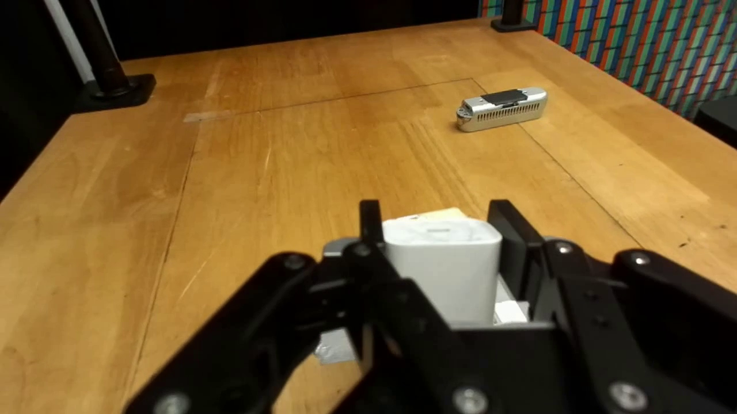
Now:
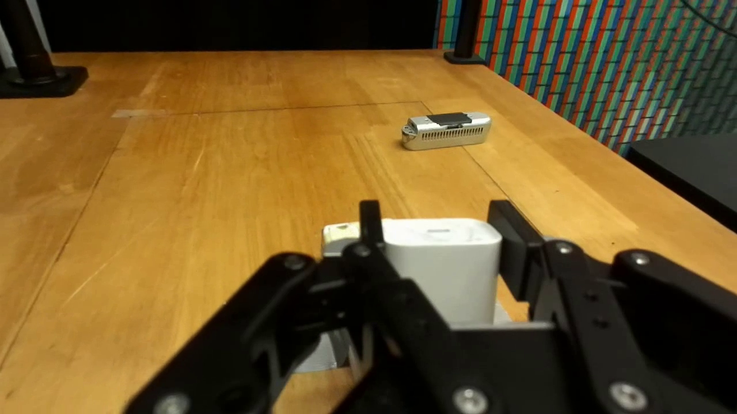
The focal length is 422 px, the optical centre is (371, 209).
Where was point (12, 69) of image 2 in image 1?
[91, 83]
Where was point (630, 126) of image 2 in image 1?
[696, 76]
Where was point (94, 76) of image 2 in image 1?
[161, 81]
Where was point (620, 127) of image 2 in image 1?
[685, 77]
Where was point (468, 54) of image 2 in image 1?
[517, 20]
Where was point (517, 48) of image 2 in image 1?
[568, 4]
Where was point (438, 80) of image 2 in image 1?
[487, 53]
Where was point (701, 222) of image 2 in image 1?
out of view
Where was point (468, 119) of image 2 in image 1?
[524, 96]
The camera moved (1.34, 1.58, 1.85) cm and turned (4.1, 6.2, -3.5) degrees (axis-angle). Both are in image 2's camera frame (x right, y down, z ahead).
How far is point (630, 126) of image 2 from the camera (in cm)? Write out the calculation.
In image 1: (696, 76)
Lens distortion: small
With the camera's turn undone = (696, 76) rotated by (-4.1, -6.2, 3.5) degrees = (630, 134)
Parallax in y = 134 - 126 = 8 px, too small to triangulate
Depth: about 113.0 cm
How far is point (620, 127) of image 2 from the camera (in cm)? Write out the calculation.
In image 1: (685, 77)
Lens distortion: small
With the camera's turn undone = (685, 77) rotated by (-4.1, -6.2, 3.5) degrees = (620, 134)
Parallax in y = 134 - 127 = 7 px, too small to triangulate
Depth: about 112.5 cm
